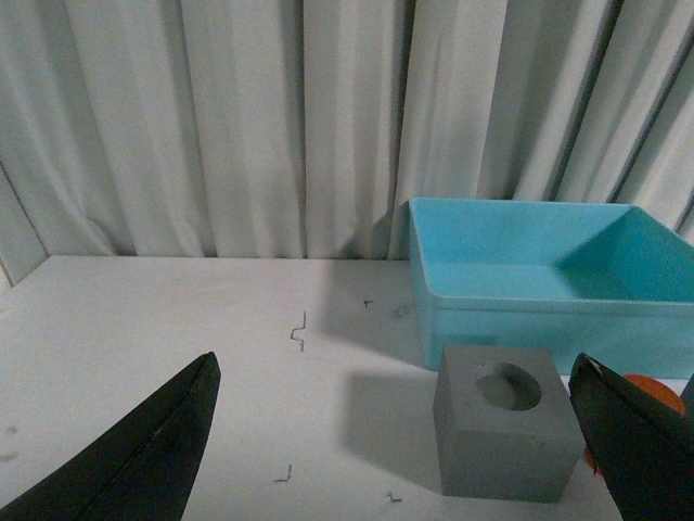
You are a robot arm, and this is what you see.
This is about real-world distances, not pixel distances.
Distance between the point at column 396, row 405 and the point at column 162, row 333 please
Answer:
Approx. 0.284 m
Distance between the point at column 495, row 384 and the point at column 486, row 259 please
Answer:
Approx. 0.325 m
Distance between the point at column 619, row 70 and the point at column 613, row 328 please
Answer:
Approx. 0.317 m
How far is the point at column 486, row 259 from me, looking through this camera?
Answer:
Approx. 0.642 m
Which one's nearer, the point at column 162, row 333 or the point at column 613, row 328?
Answer:
The point at column 613, row 328
How much distance separates the camera from the point at column 619, row 70?
Answer:
Approx. 0.512 m
Which of these is closer to the viewer: the point at column 396, row 405 or the point at column 495, row 384?
Answer:
The point at column 495, row 384
